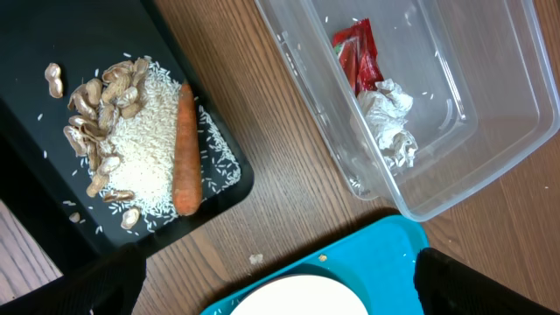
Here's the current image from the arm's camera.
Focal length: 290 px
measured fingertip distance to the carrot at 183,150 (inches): 7.9
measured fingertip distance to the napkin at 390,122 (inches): 8.0
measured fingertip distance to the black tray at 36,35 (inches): 11.8
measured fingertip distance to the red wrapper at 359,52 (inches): 10.0
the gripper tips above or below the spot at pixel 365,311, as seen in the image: above
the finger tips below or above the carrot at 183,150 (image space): below
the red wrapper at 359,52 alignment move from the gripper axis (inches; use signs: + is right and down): [3.1, -1.6]
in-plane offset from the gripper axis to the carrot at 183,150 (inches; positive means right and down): [-3.7, 1.5]
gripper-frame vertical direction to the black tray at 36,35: up
